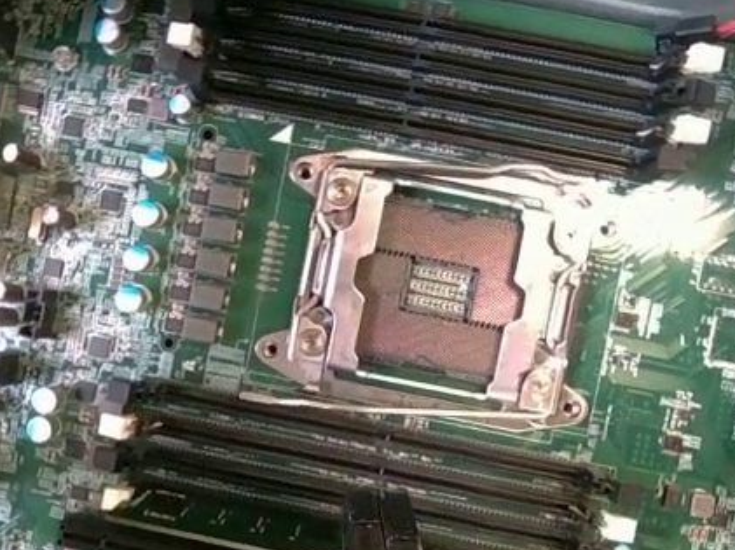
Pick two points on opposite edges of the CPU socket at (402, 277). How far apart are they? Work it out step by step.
Actual size ≈ 8.2 cm
Edge pixels: (304, 264), (577, 301)
Size in the image = sqrt((577 - 304)^2 + (301 - 264)^2) = 275 px
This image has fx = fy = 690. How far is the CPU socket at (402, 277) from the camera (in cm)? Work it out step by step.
Depth = focal length * actual size / size in the image = 690 * 8.2 / 275 = 20.6 cm
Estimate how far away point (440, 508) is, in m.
0.208
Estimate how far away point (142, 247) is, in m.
0.207
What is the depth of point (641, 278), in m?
0.207
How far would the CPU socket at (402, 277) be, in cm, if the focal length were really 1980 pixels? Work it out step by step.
Depth = focal length * actual size / size in the image = 1980 * 8.2 / 275 = 59.0 cm
